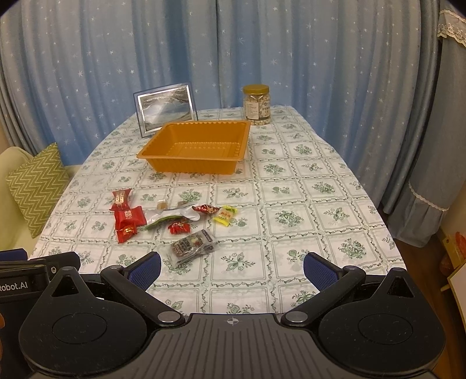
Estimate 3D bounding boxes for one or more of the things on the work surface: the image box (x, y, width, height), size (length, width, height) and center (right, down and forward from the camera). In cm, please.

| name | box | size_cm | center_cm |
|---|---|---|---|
| clear plastic snack package | [159, 229, 58, 39] | [9.7, 5.1, 2.0] | [-7.5, 10.0, 34.6] |
| red snack packet | [116, 224, 21, 19] | [4.5, 2.6, 1.7] | [-20.6, 8.4, 38.0] |
| red snack packet | [192, 204, 28, 11] | [4.7, 1.5, 2.5] | [-4.9, 4.1, 41.3] |
| clear plastic snack package | [144, 200, 56, 29] | [11.1, 6.8, 2.3] | [-12.3, 4.5, 41.7] |

